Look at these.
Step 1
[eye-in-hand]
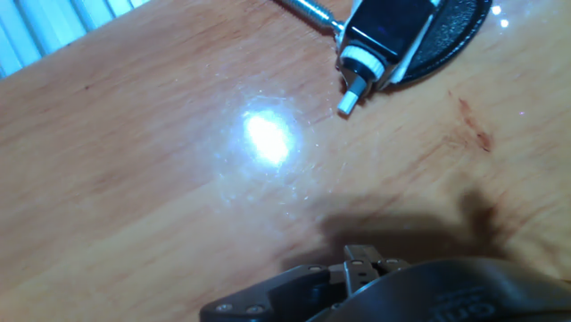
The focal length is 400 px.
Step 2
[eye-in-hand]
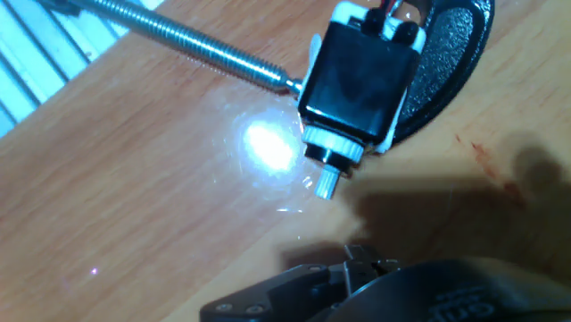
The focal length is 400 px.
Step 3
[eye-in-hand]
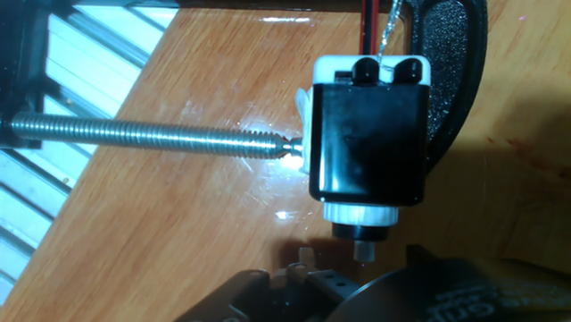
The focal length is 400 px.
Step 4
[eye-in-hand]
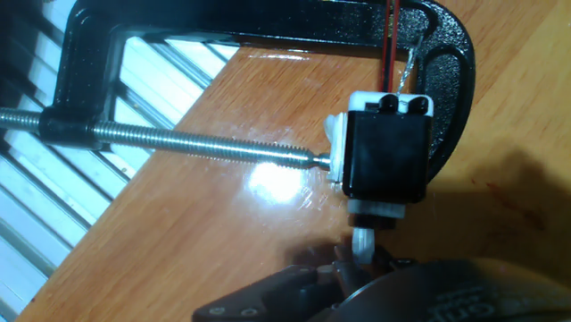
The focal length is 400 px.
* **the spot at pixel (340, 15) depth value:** 0.29 meters.
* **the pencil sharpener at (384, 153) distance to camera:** 0.21 meters.
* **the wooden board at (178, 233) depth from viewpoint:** 0.30 meters.
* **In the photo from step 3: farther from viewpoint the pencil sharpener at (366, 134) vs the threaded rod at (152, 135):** The threaded rod.
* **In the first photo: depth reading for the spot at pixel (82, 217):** 0.35 meters.
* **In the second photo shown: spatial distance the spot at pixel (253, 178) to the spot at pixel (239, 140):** 0.03 meters.
